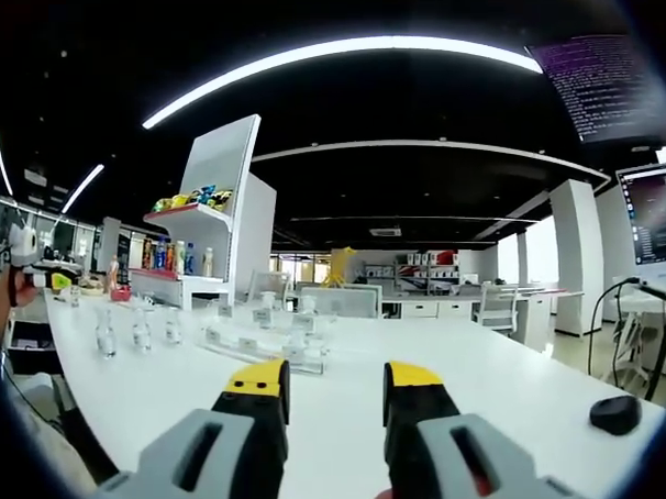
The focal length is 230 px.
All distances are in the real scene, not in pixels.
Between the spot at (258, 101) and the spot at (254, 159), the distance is 1.14 meters.
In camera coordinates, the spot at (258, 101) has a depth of 2.29 meters.
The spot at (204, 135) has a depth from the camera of 1.60 meters.
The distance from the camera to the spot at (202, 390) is 0.28 meters.
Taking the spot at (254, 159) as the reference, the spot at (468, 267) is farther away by 1.78 meters.
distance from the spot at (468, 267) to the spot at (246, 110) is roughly 5.67 meters
